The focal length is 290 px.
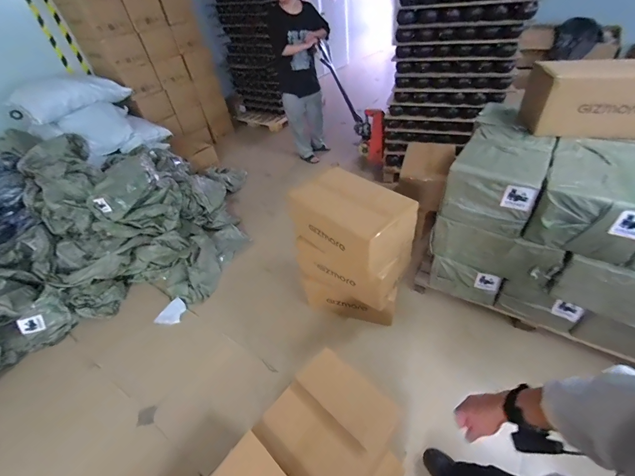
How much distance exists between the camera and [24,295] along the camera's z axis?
193.8 centimetres

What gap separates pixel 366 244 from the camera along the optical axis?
1.205m

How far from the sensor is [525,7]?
1879mm

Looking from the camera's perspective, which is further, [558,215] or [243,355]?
[243,355]

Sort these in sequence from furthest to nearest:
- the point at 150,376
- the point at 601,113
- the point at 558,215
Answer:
the point at 150,376 → the point at 601,113 → the point at 558,215

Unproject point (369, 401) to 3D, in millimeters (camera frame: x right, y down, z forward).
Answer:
(212, 656, 1171)

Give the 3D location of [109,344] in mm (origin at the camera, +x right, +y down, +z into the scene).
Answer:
(-1291, 667, 1893)

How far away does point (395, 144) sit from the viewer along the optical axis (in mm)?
2701

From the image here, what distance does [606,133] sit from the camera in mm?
1377

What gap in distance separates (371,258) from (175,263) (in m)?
1.679

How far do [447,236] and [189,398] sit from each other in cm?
167.3

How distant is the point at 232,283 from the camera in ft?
7.198

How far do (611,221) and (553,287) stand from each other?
1.276 ft

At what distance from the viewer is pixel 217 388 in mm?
1698

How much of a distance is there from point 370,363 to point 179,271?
4.769 feet

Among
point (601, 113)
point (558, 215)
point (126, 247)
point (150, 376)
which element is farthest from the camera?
point (126, 247)

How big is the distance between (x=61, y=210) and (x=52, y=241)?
234 millimetres

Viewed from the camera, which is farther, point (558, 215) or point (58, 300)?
point (58, 300)

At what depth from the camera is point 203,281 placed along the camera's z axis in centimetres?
211.4

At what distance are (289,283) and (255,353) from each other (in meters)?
0.709

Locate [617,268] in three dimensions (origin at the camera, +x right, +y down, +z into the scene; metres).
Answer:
(1.153, 0.117, 1.084)

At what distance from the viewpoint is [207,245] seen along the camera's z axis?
7.436ft

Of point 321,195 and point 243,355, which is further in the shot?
point 243,355
